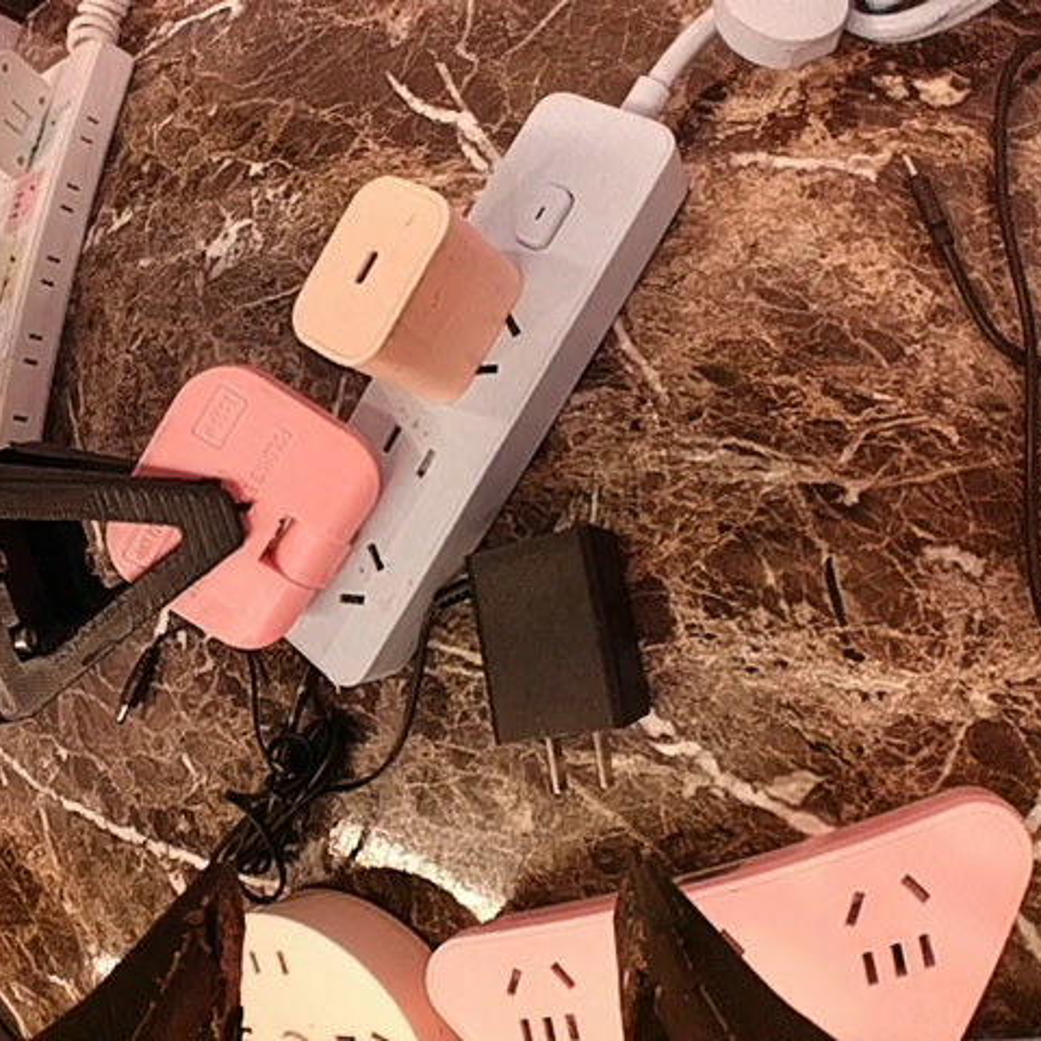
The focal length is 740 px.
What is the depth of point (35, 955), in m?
0.324
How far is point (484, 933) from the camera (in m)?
0.168
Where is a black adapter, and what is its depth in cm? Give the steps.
Pixel: (556, 619)
Opposite edges: (486, 675), (638, 648)
Span in pixels = √((638 - 486)² + (675 - 648)²) = 154 px
True span ≈ 3.8 cm
Distance from the camera = focal length × true span / span in pixels = 740 × 3.8 / 154 = 18.3 cm
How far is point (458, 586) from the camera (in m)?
0.207
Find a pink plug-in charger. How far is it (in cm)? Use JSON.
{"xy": [237, 428], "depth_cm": 17.7}
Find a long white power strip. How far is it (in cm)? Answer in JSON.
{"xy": [584, 196], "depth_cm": 17.4}
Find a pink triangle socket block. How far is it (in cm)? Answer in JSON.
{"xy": [877, 922], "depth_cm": 11.9}
